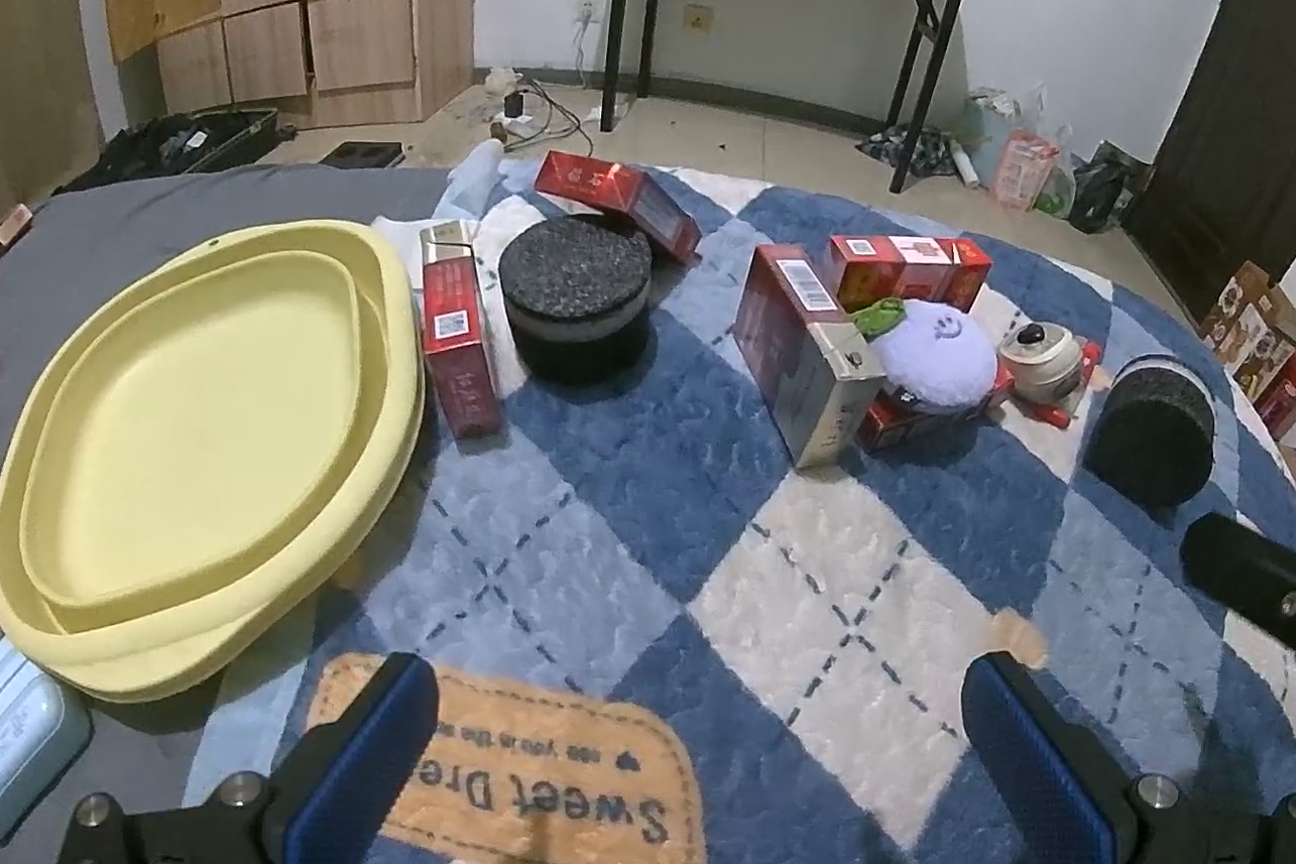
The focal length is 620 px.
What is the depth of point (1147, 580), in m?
0.23
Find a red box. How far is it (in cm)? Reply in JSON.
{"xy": [454, 324], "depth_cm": 20.3}
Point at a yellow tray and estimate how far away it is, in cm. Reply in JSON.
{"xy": [197, 438], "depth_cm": 21.8}
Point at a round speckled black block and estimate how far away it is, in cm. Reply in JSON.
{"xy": [572, 278], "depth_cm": 23.2}
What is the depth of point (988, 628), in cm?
21.8
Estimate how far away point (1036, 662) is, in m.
0.21
